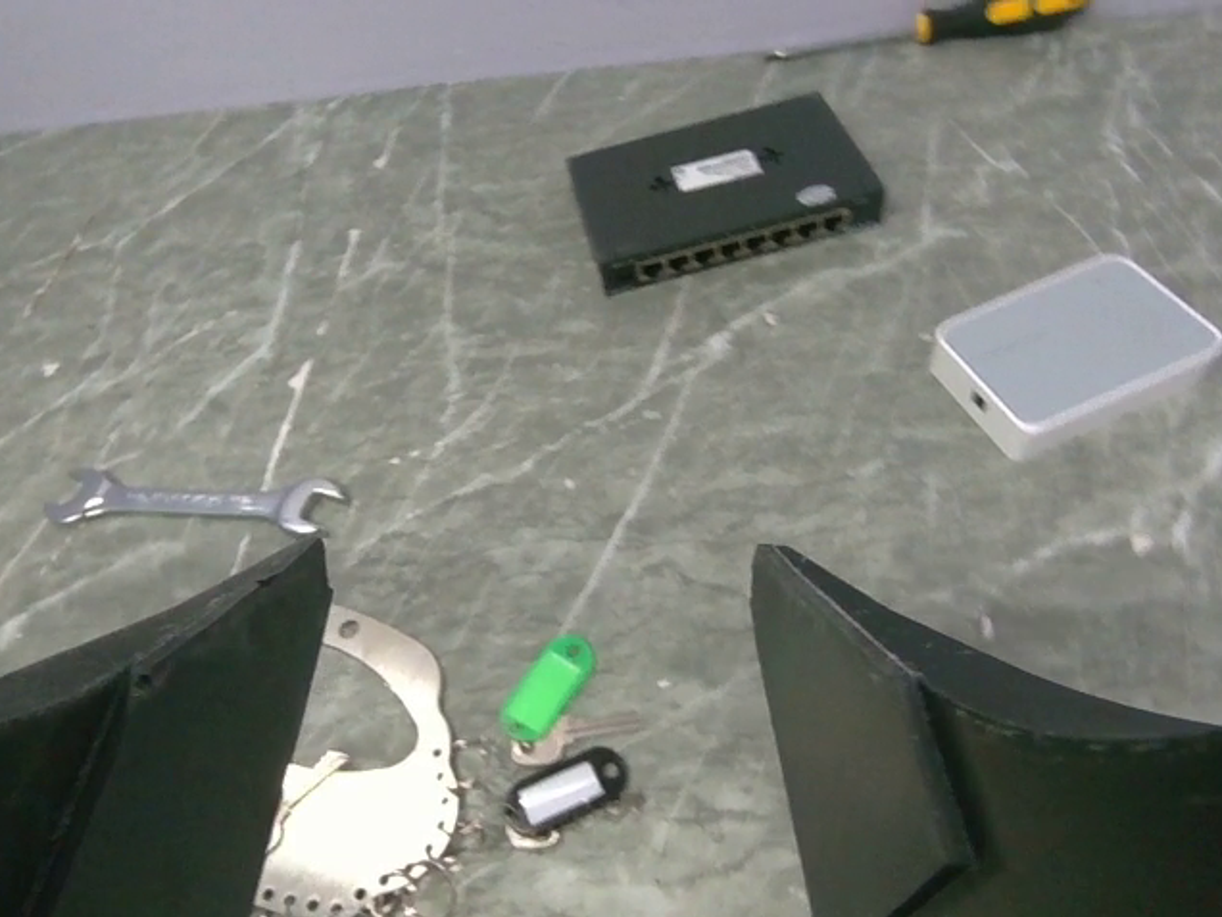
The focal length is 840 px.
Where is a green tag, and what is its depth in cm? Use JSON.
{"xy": [565, 664], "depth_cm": 34.3}
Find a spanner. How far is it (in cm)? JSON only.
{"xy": [106, 498], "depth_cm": 44.3}
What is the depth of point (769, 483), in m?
0.380
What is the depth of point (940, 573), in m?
0.341
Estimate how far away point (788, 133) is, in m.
0.479
